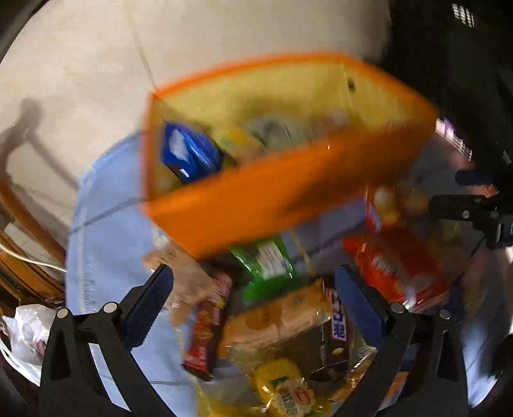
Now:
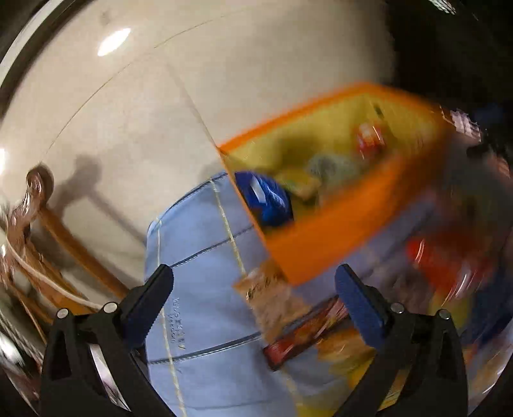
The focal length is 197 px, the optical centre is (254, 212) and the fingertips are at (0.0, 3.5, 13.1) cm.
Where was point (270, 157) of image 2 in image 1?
[212, 111]
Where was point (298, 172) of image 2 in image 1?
[239, 132]
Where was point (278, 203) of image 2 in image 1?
[203, 163]
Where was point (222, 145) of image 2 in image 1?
[158, 90]
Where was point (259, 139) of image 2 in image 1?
[201, 88]
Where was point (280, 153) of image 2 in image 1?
[225, 109]
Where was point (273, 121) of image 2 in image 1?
[222, 70]
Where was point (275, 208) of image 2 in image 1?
[200, 167]
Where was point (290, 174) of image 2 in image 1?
[230, 132]
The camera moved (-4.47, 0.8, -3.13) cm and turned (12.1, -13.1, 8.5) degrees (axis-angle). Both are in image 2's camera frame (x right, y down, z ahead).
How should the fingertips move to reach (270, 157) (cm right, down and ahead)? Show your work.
Match in image 1: (212, 111)
Lens distortion: too large to triangulate
Estimated depth ≈ 32.8 cm
Right of the camera ≈ 2.9 cm
Down from the camera ≈ -9.4 cm
From the fingertips = (right, down, depth) − fingertips = (2.9, -9.4, 32.8) − (0.0, 3.5, 13.1) = (2.9, -12.9, 19.7) cm
If I closed now, would that point be between the fingertips? no
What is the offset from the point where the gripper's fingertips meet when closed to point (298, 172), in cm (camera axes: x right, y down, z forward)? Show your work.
Match in image 1: (239, 132)
Lens distortion: too large to triangulate
Estimated depth ≈ 30.5 cm
Right of the camera ≈ 7.0 cm
Down from the camera ≈ -6.3 cm
From the fingertips = (right, down, depth) − fingertips = (7.0, -6.3, 30.5) − (0.0, 3.5, 13.1) = (7.0, -9.8, 17.4) cm
If I closed now, would that point be between the fingertips? no
